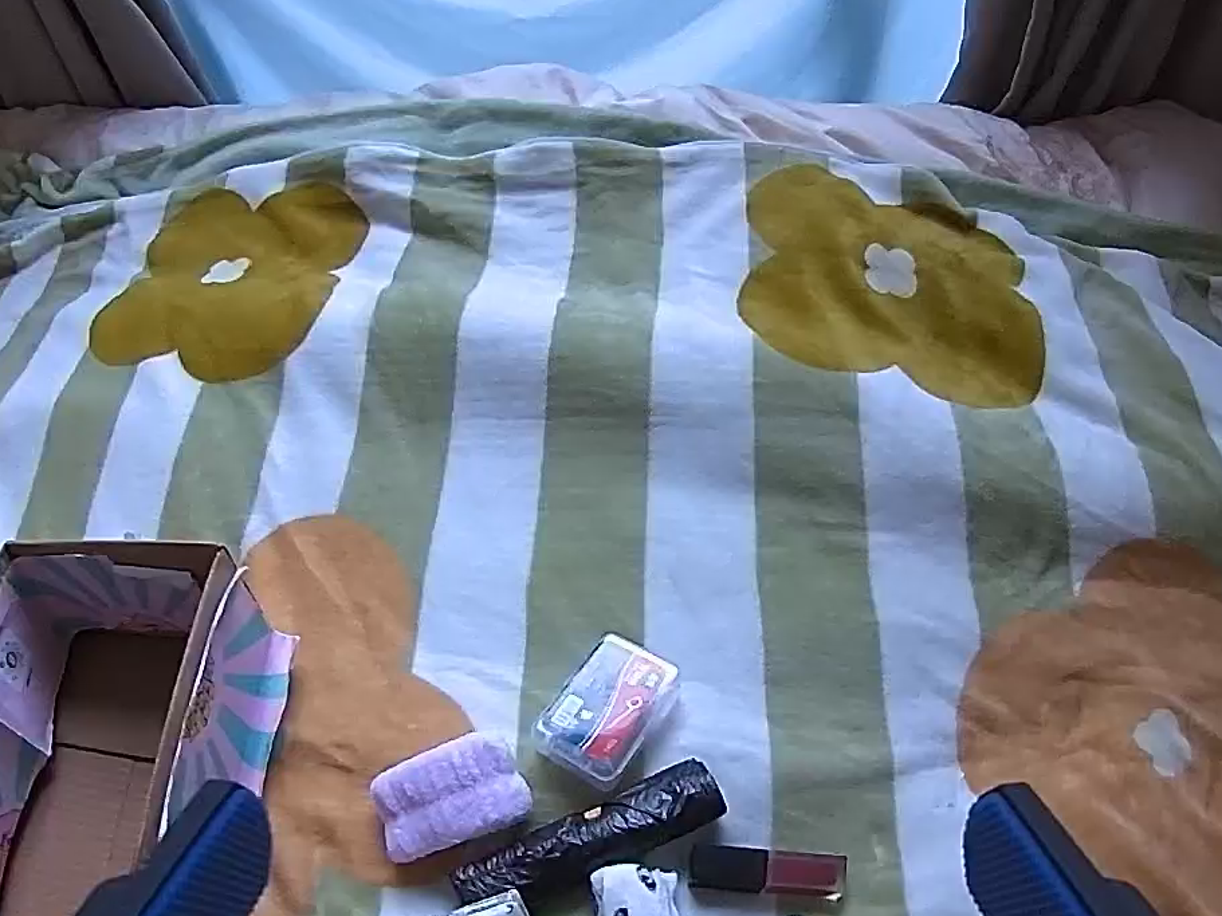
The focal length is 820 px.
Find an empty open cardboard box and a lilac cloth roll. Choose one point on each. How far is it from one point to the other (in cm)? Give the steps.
Empty open cardboard box: pixel (102, 757), depth ≈ 43.0 cm
Lilac cloth roll: pixel (451, 793), depth ≈ 40.0 cm
Offset in the image plane ≈ 23.6 cm
Depth offset = 43.0 - 40.0 = 3.0 cm
Total distance = √(offset in the image plane² + depth offset²) = √(23.6² + 3.0²) = 23.8 cm
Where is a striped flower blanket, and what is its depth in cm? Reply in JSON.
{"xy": [746, 476], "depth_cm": 52.8}
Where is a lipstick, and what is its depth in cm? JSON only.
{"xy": [767, 872], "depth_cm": 39.9}
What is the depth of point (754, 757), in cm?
44.4
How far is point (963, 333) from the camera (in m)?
0.566
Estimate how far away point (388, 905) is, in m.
0.402
